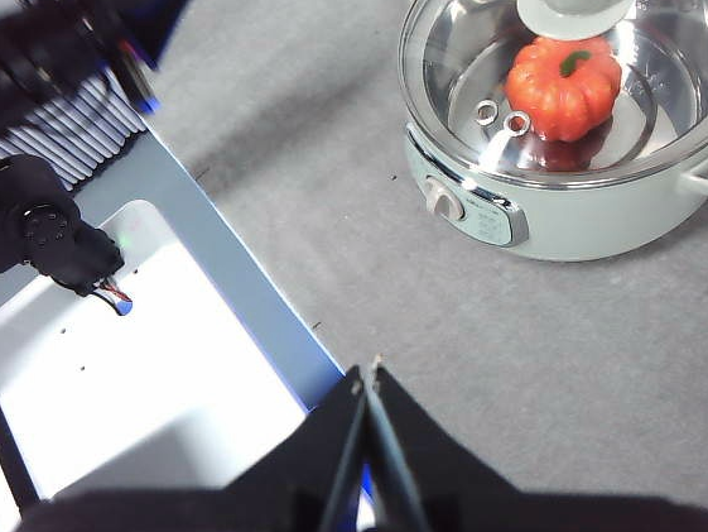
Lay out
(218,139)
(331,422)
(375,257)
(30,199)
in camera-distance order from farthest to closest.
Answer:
1. (218,139)
2. (375,257)
3. (30,199)
4. (331,422)

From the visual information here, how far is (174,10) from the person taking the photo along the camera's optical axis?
39.4cm

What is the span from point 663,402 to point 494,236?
16.9cm

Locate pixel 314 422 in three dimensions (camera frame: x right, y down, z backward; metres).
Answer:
(-0.007, 0.027, -0.099)

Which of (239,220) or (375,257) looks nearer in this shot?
(375,257)

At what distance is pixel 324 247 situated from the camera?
0.536 metres

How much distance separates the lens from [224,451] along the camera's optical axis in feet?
1.595

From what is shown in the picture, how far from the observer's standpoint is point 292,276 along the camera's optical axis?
534 mm

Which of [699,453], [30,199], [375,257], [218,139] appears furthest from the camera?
[218,139]

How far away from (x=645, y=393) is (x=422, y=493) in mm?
396

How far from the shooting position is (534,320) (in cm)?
45.5

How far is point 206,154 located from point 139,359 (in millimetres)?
226

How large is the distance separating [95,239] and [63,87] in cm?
20.2

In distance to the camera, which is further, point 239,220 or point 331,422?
point 239,220

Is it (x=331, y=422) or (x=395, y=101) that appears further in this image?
(x=395, y=101)

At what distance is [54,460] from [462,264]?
411 mm

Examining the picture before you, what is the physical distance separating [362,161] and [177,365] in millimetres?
262

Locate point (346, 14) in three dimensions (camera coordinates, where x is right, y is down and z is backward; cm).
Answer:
(-0.8, -28.1, -64.0)

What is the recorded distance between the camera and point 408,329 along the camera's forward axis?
1.586ft

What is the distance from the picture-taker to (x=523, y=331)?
455 millimetres

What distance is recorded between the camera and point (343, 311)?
50.6cm

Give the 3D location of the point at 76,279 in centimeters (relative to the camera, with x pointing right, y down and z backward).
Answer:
(-26.3, 1.3, -54.9)

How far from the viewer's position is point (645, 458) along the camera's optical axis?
15.62 inches
